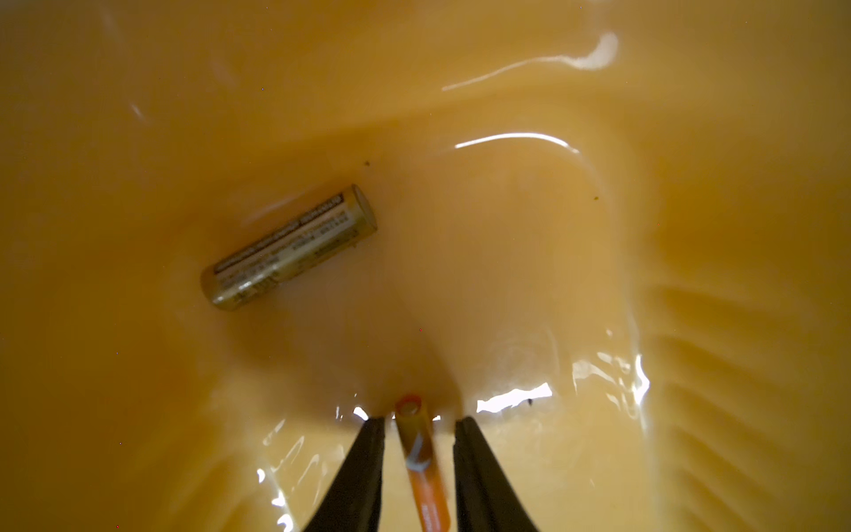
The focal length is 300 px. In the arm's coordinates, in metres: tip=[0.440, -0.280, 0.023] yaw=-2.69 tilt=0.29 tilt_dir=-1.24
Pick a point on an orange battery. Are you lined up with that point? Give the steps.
Orange battery: at (412, 414)
Spot straight below the gripper: (422, 429)
Gap right in the picture ≈ -0.003 m
Gap up in the picture ≈ 0.007 m
Picture right, in the arm's axes = (cos(yaw), sin(yaw)) = (cos(-2.69), sin(-2.69)) = (-0.900, -0.436)
Picture up, in the arm's axes = (-sin(yaw), cos(yaw)) = (0.436, -0.900)
Move = gap right · picture right + gap up · picture up = -0.003 · (-0.900, -0.436) + 0.007 · (0.436, -0.900) = (0.006, -0.005) m
New position = tip + move = (0.440, -0.280) + (0.006, -0.005) = (0.446, -0.285) m
Length of the move = √(0.006² + (-0.005)²) = 0.008 m
Lined up (within 0.02 m)? 0.008 < 0.02, so yes
